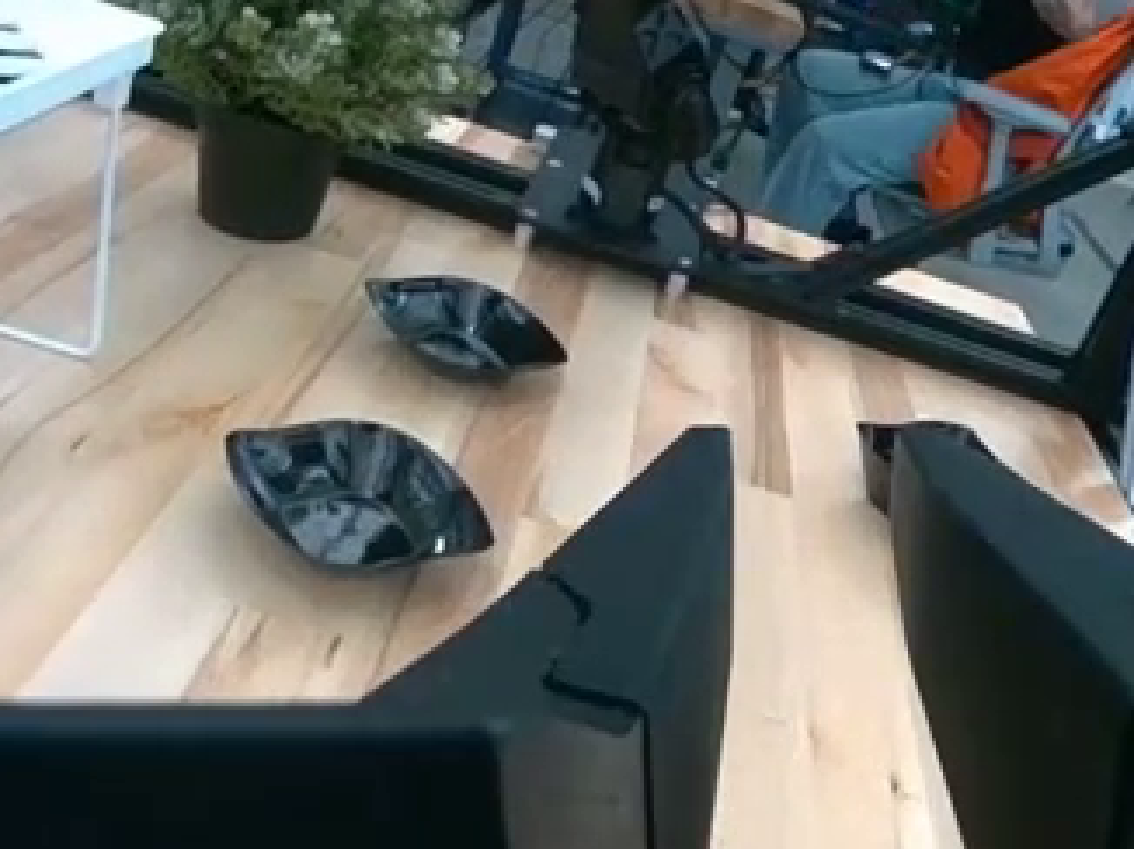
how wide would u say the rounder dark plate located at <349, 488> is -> 0.085 metres
